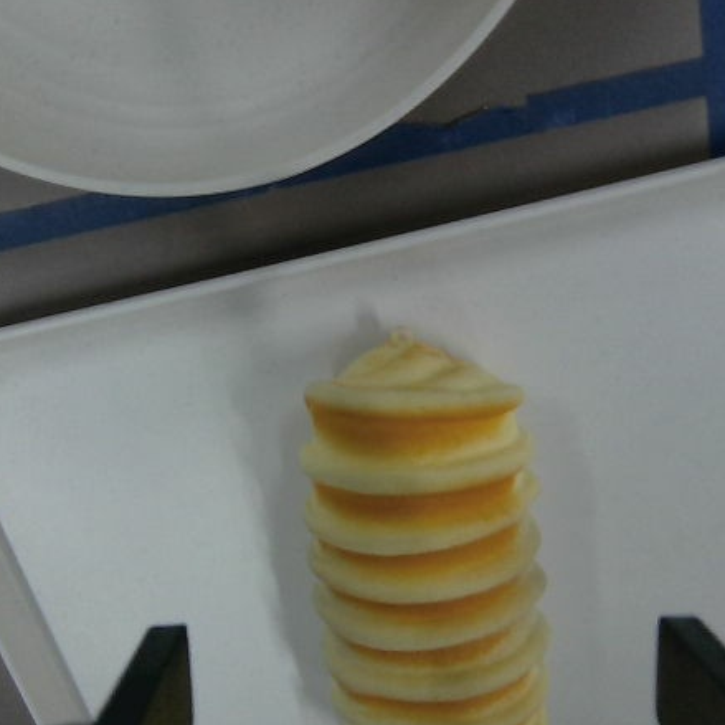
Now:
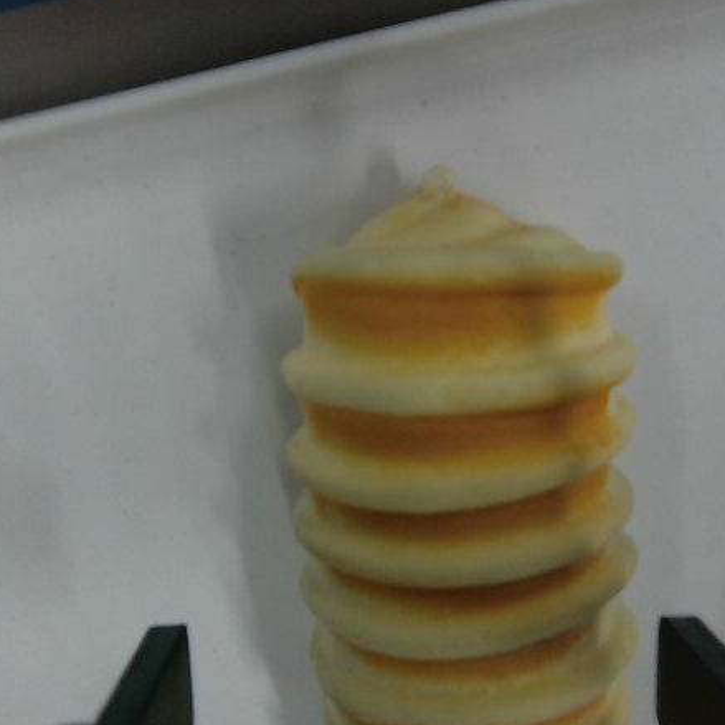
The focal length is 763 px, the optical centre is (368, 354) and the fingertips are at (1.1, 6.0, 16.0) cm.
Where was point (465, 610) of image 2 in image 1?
[418, 618]
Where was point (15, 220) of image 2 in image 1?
[128, 352]
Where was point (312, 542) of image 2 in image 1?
[319, 570]
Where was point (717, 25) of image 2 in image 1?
[602, 227]
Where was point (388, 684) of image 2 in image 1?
[369, 667]
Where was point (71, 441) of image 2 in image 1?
[159, 493]
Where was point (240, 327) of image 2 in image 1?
[272, 422]
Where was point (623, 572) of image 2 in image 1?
[532, 595]
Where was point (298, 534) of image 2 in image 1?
[310, 564]
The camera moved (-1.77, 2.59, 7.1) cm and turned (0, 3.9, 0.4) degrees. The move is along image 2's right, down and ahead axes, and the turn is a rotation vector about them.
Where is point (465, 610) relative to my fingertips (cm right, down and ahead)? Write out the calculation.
Match in image 1: (418, 618)
Lens distortion: small
With the camera's turn undone = (418, 618) rotated by (0, -3.9, -0.4) degrees = (368, 617)
Parallax in x = 368 − 465 = -97 px
Pixels from centre = 368 − 368 = 0 px
Depth = (focal length × move right − pixels from centre × move ahead) / parallax = (763 × (-1.77) − 0 × 7.1) / (-97) = (-1350.51 − 0) / (-97) = -1350.51 / (-97) = 13.9 cm
Right of the camera = (x − centre x) × depth / focal length = (465 − 368) × 13.9 / 763 = 1.8 cm
Down from the camera = (y − centre y) × depth / focal length = (610 − 354) × 13.9 / 763 = 4.7 cm
From the fingertips = (right, down, depth) − fingertips = (1.8, 4.7, 13.9) − (1.1, 6.0, 16.0) = (0.7, -1.3, -2.1) cm
Between the fingers? maybe
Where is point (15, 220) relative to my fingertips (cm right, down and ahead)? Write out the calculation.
Match in image 1: (128, 352)
Lens distortion: small
With the camera's turn undone = (128, 352) rotated by (0, -3.9, -0.4) degrees = (70, 354)
Parallax in y = 354 − 220 = 134 px
Pixels from centre = 354 − 354 = 0 px
Depth = (focal length × move down − pixels from centre × move ahead) / parallax = (763 × 2.59 − 0 × 7.1) / 134 = (1976.17 − 0) / 134 = 1976.17 / 134 = 14.7 cm
Right of the camera = (x − centre x) × depth / focal length = (15 − 368) × 14.7 / 763 = -6.8 cm
Down from the camera = (y − centre y) × depth / focal length = (220 − 354) × 14.7 / 763 = -2.6 cm
From the fingertips = (right, down, depth) − fingertips = (-6.8, -2.6, 14.7) − (1.1, 6.0, 16.0) = (-7.9, -8.6, -1.3) cm
Between the fingers? no
